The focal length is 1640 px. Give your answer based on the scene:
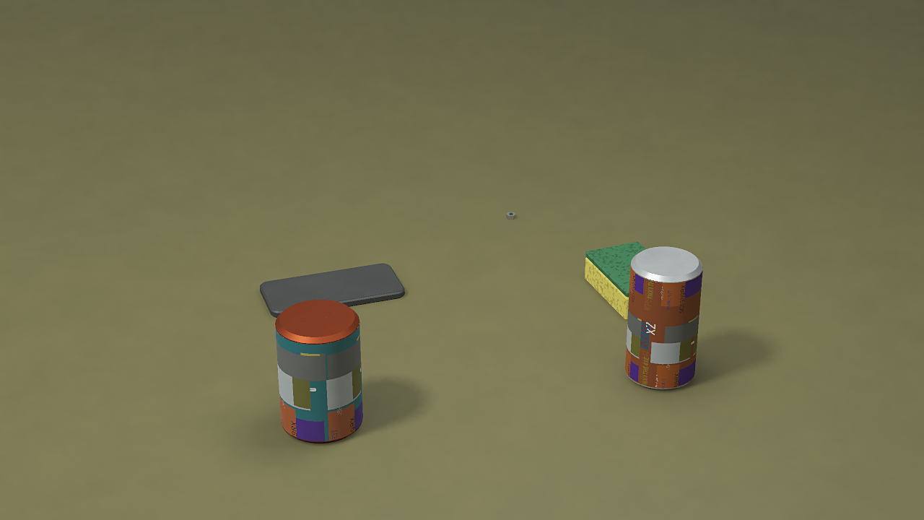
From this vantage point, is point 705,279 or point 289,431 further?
point 705,279

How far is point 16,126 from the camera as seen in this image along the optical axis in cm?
208.7

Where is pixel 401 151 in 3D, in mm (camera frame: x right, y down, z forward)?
(-75, -134, 2017)

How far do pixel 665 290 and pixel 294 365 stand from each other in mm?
341

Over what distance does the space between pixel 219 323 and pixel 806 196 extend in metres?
0.707

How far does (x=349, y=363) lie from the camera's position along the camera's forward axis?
4.698 ft

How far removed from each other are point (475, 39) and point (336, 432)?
1.033 meters

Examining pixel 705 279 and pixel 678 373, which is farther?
pixel 705 279

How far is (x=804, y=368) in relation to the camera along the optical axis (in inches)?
61.81

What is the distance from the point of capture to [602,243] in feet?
5.908

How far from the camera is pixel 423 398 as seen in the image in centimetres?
152.5

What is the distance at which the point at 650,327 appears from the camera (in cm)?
150.3

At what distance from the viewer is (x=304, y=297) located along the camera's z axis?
1.677 metres

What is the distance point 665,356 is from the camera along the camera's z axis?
4.966 ft

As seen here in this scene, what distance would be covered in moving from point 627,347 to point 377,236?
1.267 feet

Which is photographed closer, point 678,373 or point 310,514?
point 310,514

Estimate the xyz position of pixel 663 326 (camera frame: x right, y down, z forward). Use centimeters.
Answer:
(18.4, 6.1, 149.9)
